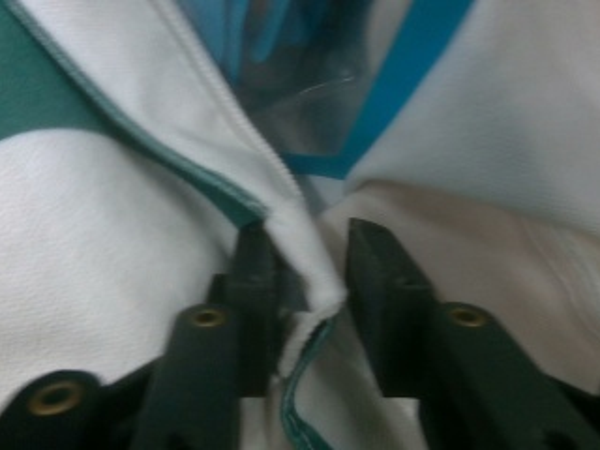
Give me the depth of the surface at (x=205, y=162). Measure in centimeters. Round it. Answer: Its depth is about 10 centimeters.
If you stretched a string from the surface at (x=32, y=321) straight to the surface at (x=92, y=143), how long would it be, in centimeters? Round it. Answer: 5 centimeters
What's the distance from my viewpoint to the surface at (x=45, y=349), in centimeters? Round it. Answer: Depth: 9 centimeters.
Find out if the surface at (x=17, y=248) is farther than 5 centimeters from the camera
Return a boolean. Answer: True
